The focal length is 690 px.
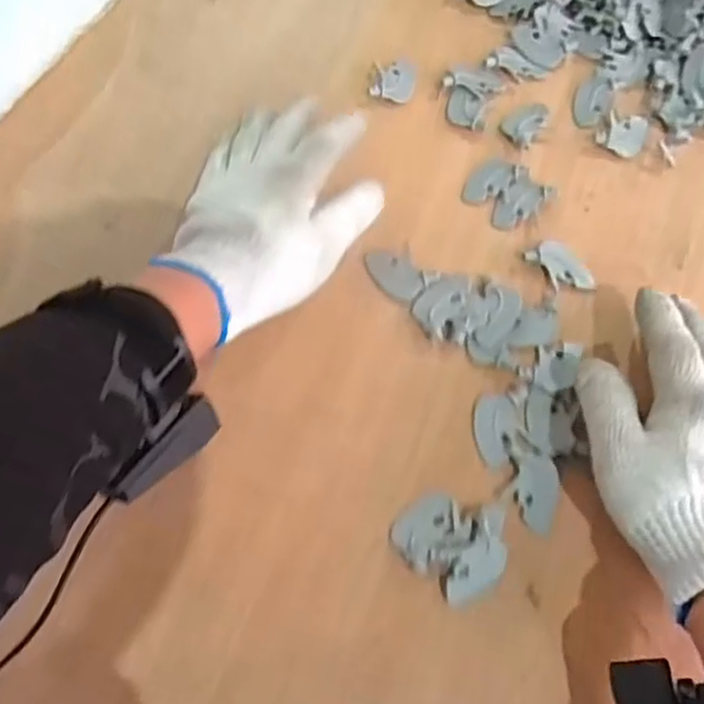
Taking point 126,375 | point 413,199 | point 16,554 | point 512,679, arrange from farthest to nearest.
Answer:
1. point 413,199
2. point 512,679
3. point 126,375
4. point 16,554

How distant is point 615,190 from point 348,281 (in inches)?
8.06

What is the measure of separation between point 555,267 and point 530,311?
0.122 feet

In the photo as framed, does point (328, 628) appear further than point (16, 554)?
Yes

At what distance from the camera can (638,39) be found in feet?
1.736

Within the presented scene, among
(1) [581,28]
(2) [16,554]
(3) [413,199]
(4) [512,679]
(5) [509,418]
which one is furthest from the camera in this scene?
(1) [581,28]

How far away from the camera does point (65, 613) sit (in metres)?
0.354

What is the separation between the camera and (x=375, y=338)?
43.4 cm

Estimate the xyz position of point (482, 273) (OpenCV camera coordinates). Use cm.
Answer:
(8.6, -5.1, 45.1)

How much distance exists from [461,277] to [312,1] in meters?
0.278

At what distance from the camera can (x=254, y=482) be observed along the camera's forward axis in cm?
39.2

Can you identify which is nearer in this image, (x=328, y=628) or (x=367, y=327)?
(x=328, y=628)

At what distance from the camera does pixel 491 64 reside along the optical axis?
0.519 meters

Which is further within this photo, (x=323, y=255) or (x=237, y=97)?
(x=237, y=97)

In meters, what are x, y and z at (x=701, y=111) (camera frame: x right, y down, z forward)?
(0.257, -0.177, 0.505)

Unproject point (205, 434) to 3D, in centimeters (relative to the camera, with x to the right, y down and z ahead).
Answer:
(-8.1, 4.6, 38.2)

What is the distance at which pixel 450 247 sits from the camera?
46.0 centimetres

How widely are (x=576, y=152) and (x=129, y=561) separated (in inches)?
15.69

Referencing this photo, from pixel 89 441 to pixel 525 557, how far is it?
240 millimetres

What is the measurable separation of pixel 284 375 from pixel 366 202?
0.118m

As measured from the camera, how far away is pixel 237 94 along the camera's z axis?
505mm

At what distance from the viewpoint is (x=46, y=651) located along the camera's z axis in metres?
0.344

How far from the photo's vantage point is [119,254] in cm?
44.2
